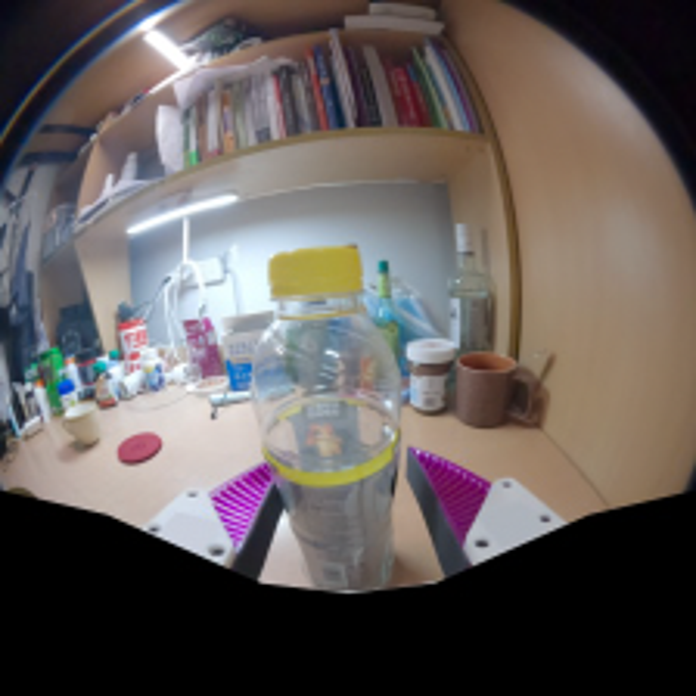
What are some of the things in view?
Books, mugs, bottles, a jar, a red disc, a desk and a shelf

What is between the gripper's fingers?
A clear plastic bottle with a yellow cap

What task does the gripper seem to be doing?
It seems to be picking up or placing something on a desk.

Is the camera closer to the light wooden desk @ (529, 461) than to the spot at (324, 445)? Answer yes or no.
no

